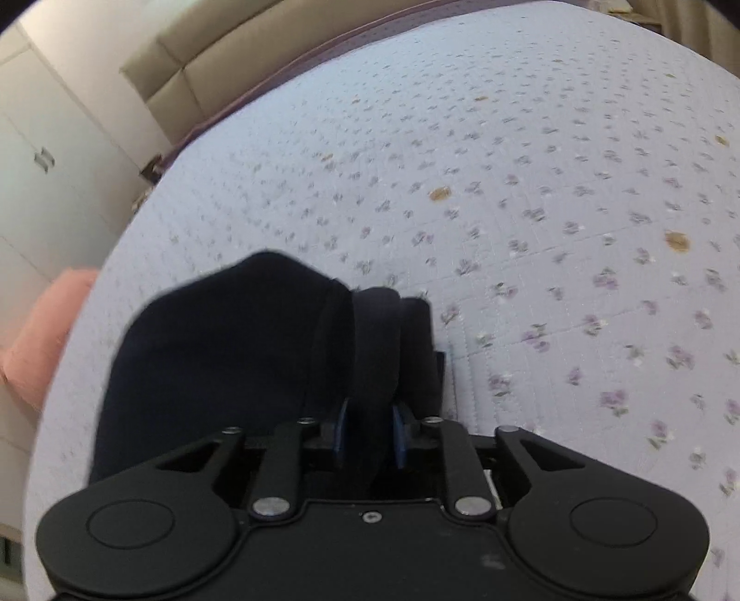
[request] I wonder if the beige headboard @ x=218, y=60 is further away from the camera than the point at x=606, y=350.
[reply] yes
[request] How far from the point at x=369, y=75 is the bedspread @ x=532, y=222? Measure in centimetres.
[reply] It's about 69.3cm.
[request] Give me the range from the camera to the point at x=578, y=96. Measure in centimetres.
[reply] Maybe 31.2cm.
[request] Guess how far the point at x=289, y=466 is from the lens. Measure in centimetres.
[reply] I'd say 7.0cm.
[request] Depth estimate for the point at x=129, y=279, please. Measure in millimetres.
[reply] The camera is 619mm from the point at x=129, y=279.
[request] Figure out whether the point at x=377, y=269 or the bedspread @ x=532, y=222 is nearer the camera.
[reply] That's the bedspread @ x=532, y=222.
